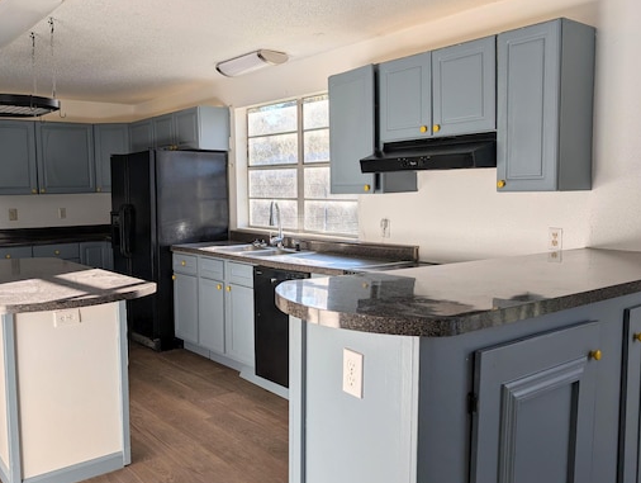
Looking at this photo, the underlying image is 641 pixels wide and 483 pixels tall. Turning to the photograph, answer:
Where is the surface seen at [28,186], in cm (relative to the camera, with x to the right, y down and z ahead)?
(-303, -57, 589)

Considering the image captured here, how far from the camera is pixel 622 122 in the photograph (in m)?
2.86

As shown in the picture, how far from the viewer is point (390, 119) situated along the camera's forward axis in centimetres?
344

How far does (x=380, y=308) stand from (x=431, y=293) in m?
0.31

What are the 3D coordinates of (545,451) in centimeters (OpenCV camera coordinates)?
(67, 63, 176)

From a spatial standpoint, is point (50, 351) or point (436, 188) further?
point (436, 188)

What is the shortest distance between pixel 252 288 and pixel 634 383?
2.56 metres

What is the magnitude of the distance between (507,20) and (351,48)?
1.21 meters

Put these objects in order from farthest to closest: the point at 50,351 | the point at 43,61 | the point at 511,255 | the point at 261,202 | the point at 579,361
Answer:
1. the point at 261,202
2. the point at 43,61
3. the point at 511,255
4. the point at 50,351
5. the point at 579,361

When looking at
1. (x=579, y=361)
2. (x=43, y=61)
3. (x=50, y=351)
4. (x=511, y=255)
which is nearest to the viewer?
(x=579, y=361)

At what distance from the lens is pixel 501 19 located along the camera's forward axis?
3284mm

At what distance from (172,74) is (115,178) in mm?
1116

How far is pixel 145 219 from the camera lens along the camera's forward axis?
16.6ft

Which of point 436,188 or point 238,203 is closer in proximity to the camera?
point 436,188

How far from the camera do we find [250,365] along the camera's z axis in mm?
4230

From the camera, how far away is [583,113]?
2886 millimetres

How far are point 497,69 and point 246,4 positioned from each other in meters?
1.40

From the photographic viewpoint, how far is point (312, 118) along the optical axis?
184 inches

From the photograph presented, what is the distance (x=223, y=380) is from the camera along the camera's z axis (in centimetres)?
425

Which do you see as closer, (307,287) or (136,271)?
(307,287)

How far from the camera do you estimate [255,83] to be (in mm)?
5052

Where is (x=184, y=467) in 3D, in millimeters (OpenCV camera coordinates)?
(-688, 1138, 2903)

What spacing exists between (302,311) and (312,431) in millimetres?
433
